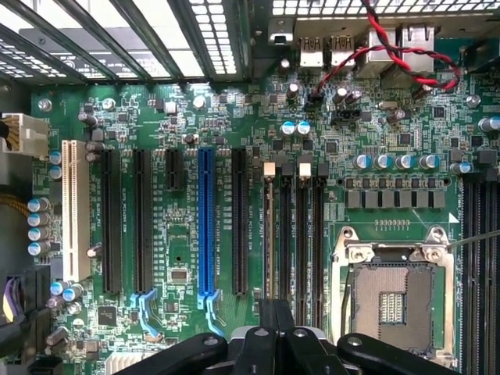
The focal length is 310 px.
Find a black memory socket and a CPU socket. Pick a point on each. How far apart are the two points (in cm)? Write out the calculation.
Black memory socket: pixel (301, 233), depth ~ 19.3 cm
CPU socket: pixel (395, 301), depth ~ 19.1 cm
Difference in the image plane ~ 7.3 cm
Depth difference = 19.3 - 19.1 = 0.2 cm
Distance = sqrt(difference in the image plane**2 + depth difference**2) = sqrt(7.3**2 + 0.2**2) = 7.3 cm
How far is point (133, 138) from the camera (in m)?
0.197
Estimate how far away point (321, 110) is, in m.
0.193
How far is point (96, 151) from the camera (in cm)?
19.1
